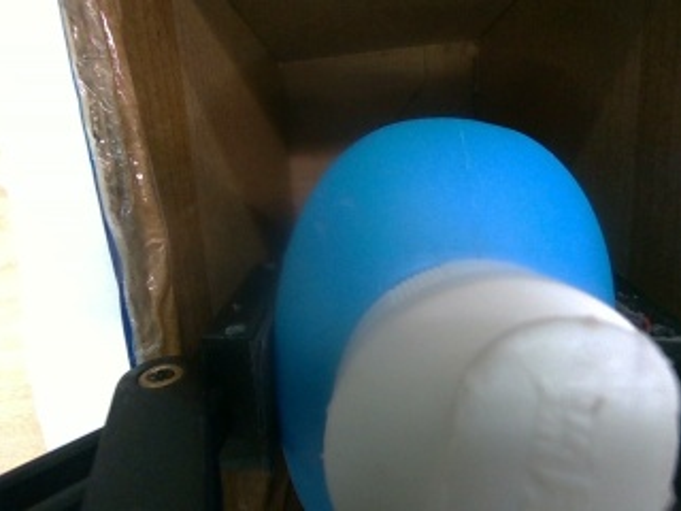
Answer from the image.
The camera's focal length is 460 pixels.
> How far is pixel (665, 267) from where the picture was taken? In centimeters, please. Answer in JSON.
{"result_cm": 7.3}
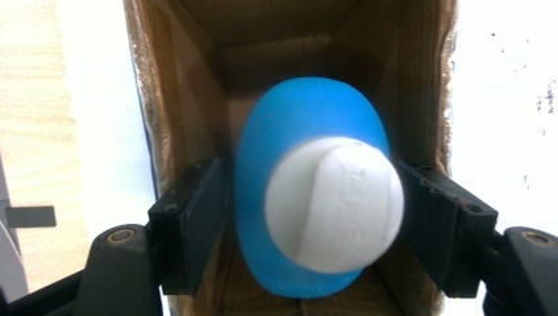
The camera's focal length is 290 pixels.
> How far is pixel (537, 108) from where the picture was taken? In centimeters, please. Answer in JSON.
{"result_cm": 26.0}
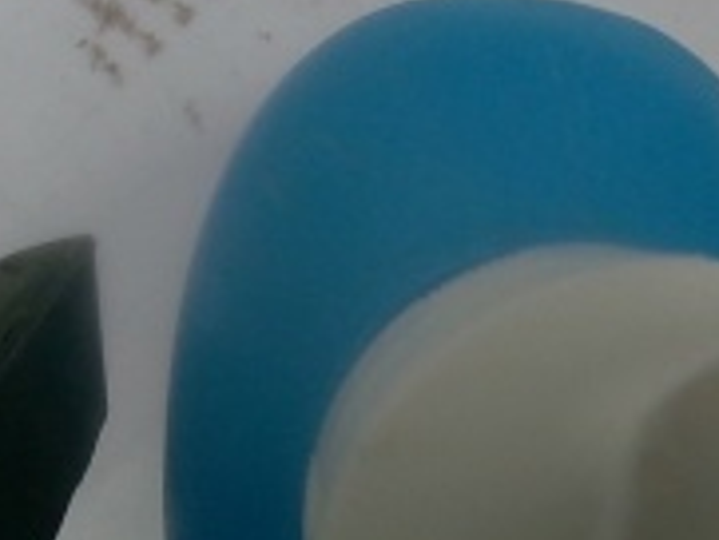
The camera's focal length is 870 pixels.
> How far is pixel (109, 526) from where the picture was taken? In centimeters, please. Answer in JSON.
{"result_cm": 22.7}
